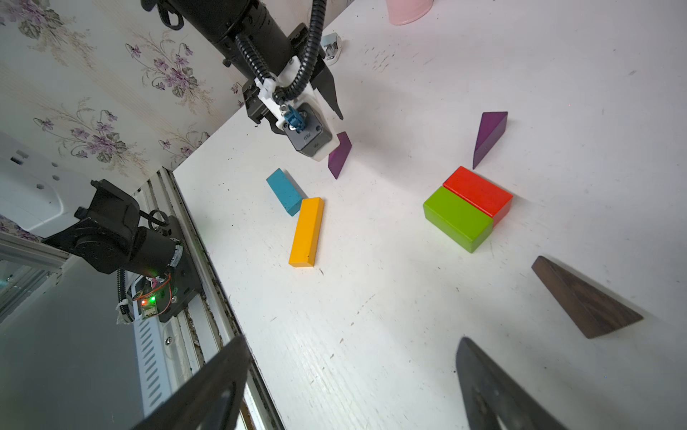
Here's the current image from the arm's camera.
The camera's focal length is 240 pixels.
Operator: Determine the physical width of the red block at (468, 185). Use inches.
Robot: 1.1 in wide.
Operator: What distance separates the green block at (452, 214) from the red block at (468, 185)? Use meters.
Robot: Straight line: 0.035 m.
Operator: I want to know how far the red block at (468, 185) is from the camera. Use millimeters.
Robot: Roughly 250 mm.
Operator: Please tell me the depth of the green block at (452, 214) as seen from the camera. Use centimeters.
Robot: Approximately 24.3 cm.
